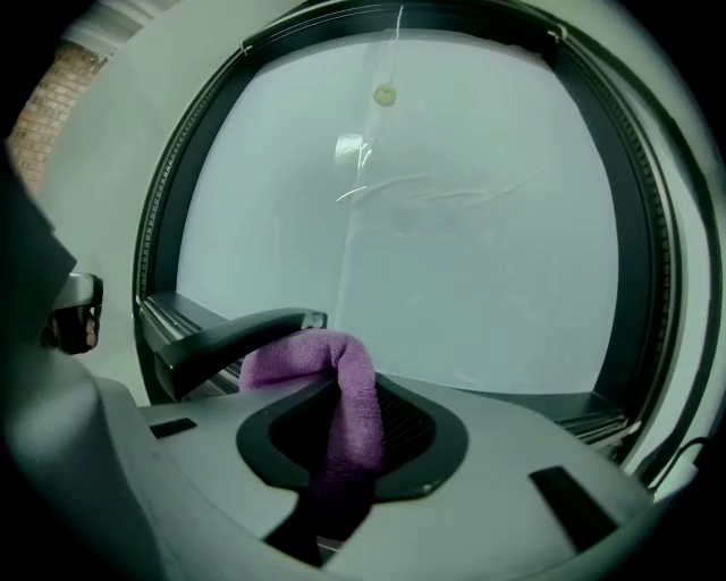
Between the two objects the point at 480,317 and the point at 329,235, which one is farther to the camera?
the point at 329,235

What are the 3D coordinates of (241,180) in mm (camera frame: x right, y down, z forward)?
(-204, -180, 222)

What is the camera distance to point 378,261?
0.562ft

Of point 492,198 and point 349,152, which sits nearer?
point 492,198

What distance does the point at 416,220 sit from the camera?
16.3cm

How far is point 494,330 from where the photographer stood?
144 mm

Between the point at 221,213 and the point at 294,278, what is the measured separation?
0.203 meters

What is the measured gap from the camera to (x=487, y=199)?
0.145m

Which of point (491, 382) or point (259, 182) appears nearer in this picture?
point (491, 382)

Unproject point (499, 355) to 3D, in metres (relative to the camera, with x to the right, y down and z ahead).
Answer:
(0.139, 0.068, 0.141)

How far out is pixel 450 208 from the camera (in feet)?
0.508

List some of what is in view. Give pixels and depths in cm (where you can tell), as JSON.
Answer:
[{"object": "cloth", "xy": [346, 392], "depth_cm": 9.0}, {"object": "black lever handle", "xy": [228, 333]}]

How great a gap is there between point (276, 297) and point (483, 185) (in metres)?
0.273

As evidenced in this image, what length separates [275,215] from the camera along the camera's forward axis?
20.2 centimetres

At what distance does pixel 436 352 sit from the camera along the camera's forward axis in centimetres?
15.7

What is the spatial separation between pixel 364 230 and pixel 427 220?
6.5 centimetres

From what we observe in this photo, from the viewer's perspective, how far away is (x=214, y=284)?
230 mm

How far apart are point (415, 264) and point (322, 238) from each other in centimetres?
10.5
